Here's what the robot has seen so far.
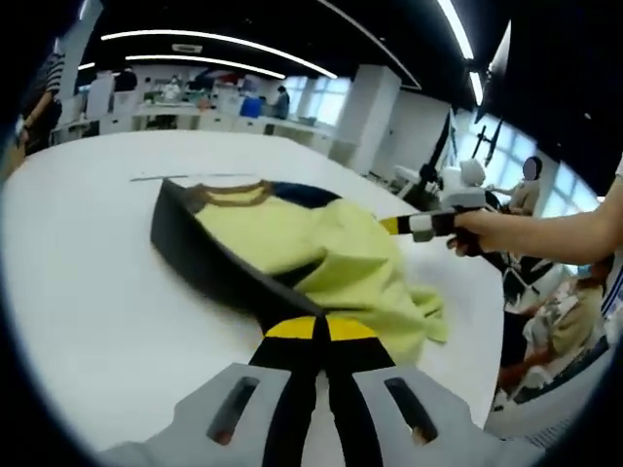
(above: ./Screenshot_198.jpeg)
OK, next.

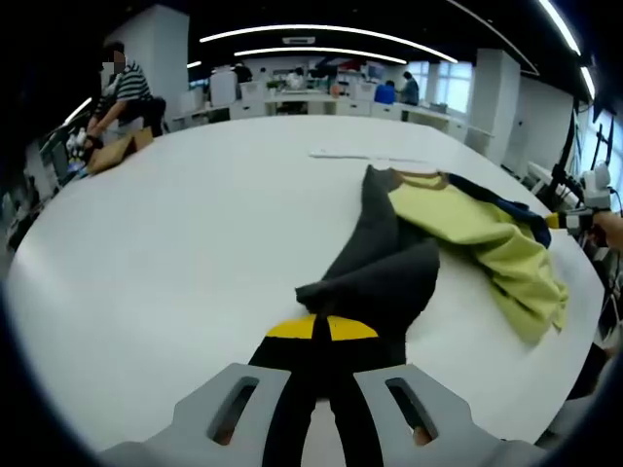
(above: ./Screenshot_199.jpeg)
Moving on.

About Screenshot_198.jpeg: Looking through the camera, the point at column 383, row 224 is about 29.1 cm away.
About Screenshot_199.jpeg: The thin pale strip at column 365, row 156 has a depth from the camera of 43.8 cm.
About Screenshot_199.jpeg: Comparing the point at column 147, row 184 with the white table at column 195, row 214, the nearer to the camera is the white table at column 195, row 214.
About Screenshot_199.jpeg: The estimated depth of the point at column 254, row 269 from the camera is 19.2 cm.
